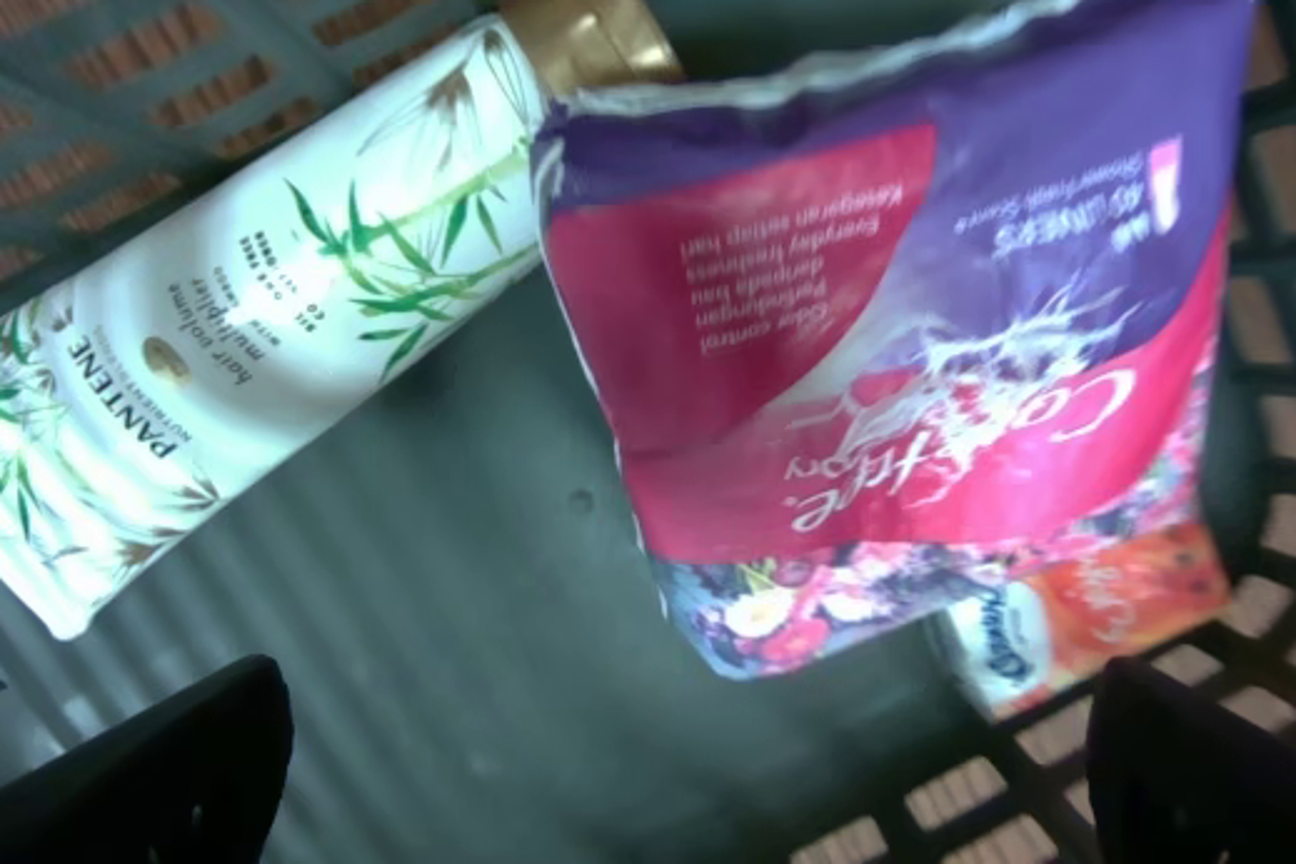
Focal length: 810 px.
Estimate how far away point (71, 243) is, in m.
0.190
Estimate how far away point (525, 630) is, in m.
0.236
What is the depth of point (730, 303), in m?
0.148
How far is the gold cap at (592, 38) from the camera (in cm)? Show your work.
True size: about 3.0 cm
Edges: (537, 73), (646, 6)
Apparent size = sqrt((646 - 537)^2 + (73 - 6)^2) = 128 px
Distance = focal length * true size / apparent size = 810 * 3.0 / 128 = 19.0 cm
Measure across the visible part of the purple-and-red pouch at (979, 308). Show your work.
True size: about 12.9 cm
Edges: (602, 402), (1225, 248)
Apparent size = sqrt((1225 - 602)^2 + (402 - 248)^2) = 642 px
